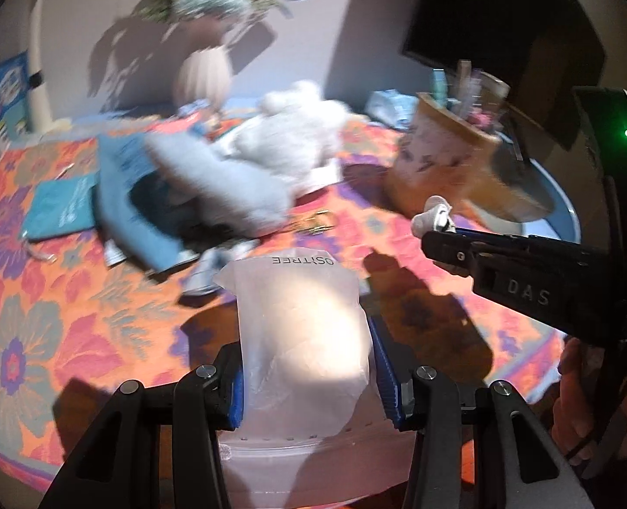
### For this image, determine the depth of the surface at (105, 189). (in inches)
5.7

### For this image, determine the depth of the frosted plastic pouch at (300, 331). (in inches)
3.7

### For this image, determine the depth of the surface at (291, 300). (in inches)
4.0

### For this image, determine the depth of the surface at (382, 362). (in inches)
3.4

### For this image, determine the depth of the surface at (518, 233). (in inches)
13.1

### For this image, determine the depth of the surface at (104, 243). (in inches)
6.9

